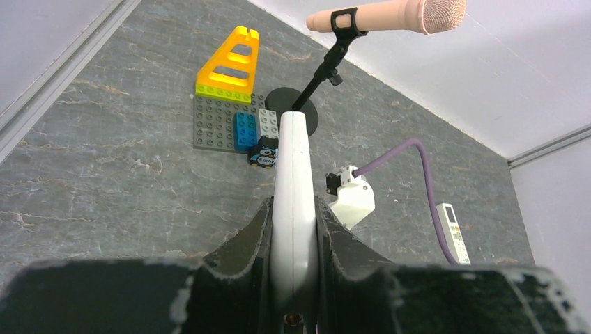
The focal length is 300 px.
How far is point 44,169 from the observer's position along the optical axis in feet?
1.180

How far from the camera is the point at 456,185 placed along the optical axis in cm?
77.9

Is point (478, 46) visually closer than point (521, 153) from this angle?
Yes

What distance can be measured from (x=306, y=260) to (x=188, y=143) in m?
0.412

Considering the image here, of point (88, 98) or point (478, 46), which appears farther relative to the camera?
point (478, 46)

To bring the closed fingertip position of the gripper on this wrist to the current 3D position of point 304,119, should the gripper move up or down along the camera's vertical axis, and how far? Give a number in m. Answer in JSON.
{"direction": "up", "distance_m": 0.049}

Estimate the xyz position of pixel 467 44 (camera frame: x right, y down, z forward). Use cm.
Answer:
(41.0, -30.2, 72.9)

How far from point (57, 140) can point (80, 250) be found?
5.78 inches

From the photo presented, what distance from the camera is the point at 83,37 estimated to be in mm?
458

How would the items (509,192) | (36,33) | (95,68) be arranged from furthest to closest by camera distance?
1. (509,192)
2. (95,68)
3. (36,33)

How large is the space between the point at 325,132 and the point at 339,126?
4.9 centimetres

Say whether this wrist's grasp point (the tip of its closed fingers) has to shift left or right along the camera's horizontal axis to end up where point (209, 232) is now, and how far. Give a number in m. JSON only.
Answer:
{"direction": "left", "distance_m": 0.125}

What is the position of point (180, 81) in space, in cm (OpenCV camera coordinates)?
(-20.3, -14.7, 50.8)

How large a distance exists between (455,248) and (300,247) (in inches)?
25.63

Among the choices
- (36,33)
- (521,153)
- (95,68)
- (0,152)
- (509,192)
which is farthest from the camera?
(521,153)

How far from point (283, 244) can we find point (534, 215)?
3.589ft

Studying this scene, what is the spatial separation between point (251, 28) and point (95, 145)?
0.410m

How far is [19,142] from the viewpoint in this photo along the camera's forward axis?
36.0 cm

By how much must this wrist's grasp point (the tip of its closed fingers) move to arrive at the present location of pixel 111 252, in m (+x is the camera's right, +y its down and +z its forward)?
(-0.224, 0.083, 0.207)

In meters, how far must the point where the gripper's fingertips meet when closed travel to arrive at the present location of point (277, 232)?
0.043

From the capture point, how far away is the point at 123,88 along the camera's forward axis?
17.77 inches

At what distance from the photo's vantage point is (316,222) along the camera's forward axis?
11.2 centimetres

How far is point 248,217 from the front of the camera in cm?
46.1

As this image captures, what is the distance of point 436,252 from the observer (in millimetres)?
631

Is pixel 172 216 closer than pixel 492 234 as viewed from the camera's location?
Yes

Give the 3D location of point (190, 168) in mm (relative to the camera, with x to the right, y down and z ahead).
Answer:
(-164, 1, 450)

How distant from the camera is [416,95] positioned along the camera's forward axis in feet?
2.847
